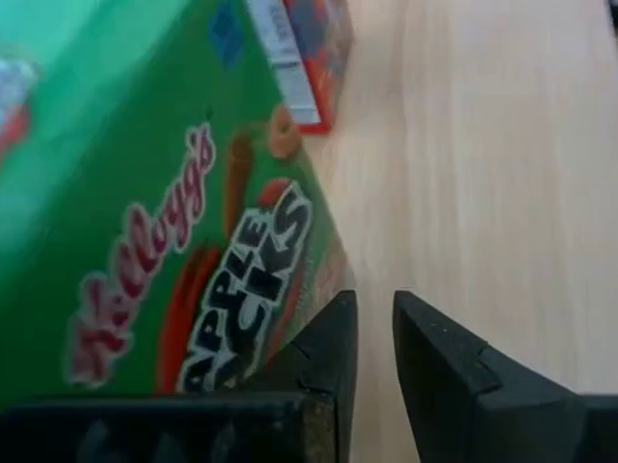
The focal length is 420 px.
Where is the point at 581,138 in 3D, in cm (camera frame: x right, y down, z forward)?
(11.2, -3.8, 16.3)

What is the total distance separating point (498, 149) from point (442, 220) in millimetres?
41

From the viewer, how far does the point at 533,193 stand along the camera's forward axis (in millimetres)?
157

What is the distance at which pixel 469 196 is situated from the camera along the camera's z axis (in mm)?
163

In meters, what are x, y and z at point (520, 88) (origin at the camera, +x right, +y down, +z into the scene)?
(0.095, -0.064, 0.180)

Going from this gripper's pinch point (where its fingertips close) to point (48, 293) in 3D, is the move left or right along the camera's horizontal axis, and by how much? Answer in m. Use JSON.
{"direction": "left", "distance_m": 0.046}

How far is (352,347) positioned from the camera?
78 millimetres

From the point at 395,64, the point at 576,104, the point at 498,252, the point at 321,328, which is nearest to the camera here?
the point at 321,328

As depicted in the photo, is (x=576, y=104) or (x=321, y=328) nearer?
(x=321, y=328)

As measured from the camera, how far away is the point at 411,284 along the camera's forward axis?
0.15 m

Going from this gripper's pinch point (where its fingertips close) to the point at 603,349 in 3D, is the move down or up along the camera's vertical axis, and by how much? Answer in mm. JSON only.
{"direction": "down", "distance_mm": 18}

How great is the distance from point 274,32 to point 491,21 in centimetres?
12.3

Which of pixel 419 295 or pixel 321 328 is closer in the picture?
pixel 321 328

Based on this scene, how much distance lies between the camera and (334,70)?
188 millimetres

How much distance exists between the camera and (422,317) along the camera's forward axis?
0.09 metres

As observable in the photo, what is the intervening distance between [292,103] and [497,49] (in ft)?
0.34

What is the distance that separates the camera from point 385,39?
0.21 m

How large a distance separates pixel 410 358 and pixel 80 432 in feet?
0.21

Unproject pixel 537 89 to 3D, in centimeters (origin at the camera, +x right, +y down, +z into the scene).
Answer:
(10.2, -6.3, 17.8)

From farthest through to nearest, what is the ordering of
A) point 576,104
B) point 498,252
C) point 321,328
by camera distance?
point 576,104 → point 498,252 → point 321,328

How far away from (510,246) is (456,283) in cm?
2.5

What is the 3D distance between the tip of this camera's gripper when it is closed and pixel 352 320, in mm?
25

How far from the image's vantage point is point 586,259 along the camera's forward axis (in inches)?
5.58

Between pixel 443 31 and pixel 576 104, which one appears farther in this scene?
pixel 443 31

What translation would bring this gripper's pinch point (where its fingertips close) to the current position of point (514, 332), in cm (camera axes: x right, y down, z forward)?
(5.2, 1.4, 2.8)

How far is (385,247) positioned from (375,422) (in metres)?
0.06

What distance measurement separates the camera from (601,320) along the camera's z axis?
0.433 ft
